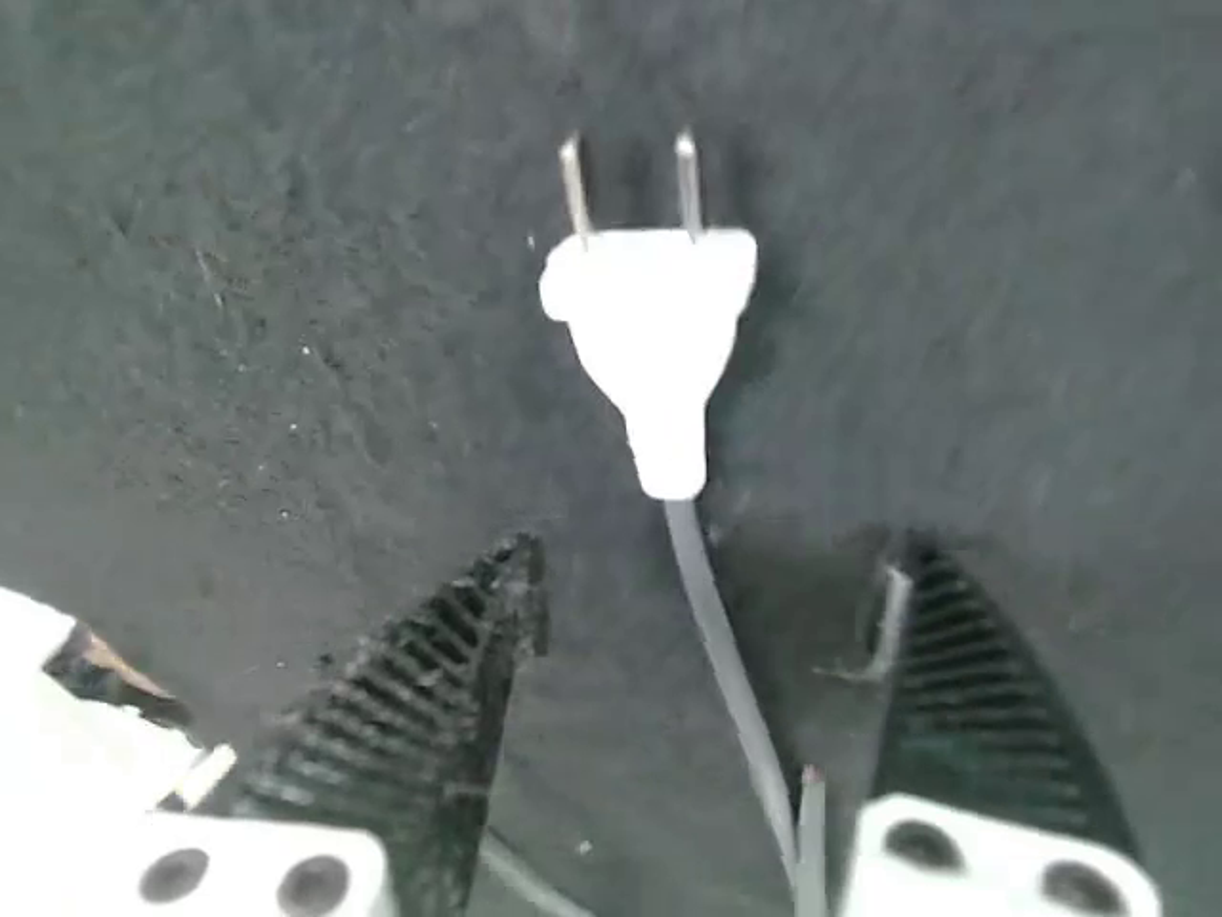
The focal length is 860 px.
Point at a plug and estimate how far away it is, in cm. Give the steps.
Position in the image: (652, 300)
Edges: (541, 294), (735, 326)
Apparent size = sqrt((735 - 541)^2 + (326 - 294)^2) = 197 px
Actual size: about 2.5 cm
Distance = focal length * actual size / apparent size = 860 * 2.5 / 197 = 10.9 cm
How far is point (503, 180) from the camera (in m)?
0.113
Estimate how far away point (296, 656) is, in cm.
18.9
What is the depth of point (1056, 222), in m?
0.098
